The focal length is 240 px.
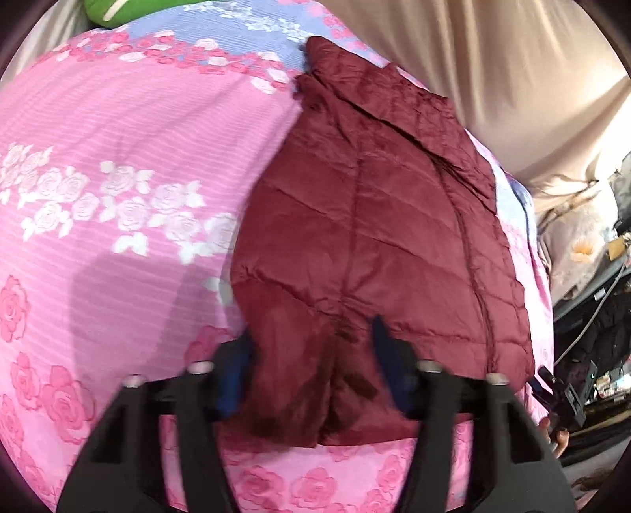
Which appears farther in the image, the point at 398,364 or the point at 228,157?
the point at 228,157

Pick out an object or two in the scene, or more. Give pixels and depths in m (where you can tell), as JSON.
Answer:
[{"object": "pink bedspread", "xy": [118, 158], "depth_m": 0.130}, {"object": "maroon quilted jacket", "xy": [374, 236]}]

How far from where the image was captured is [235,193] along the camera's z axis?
174mm

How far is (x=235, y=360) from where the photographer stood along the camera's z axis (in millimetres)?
81

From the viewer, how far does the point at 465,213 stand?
1.019 ft

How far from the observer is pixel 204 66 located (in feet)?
0.75

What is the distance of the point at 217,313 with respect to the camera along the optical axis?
14.0cm

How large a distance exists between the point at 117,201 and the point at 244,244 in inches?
3.95

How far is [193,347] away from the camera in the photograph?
0.12 m

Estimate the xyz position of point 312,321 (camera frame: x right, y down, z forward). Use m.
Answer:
(0.000, 0.037, 0.144)

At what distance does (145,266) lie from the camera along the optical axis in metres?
0.12

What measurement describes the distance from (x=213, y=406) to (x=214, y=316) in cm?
8.3

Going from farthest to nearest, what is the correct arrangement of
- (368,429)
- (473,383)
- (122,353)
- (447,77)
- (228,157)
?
(447,77), (228,157), (368,429), (122,353), (473,383)

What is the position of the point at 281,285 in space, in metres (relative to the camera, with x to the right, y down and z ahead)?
(-0.019, 0.016, 0.148)

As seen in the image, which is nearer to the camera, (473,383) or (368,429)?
(473,383)

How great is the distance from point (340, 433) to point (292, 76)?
1.421 feet

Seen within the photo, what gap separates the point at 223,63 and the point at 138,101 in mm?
161

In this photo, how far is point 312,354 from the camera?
0.14 metres
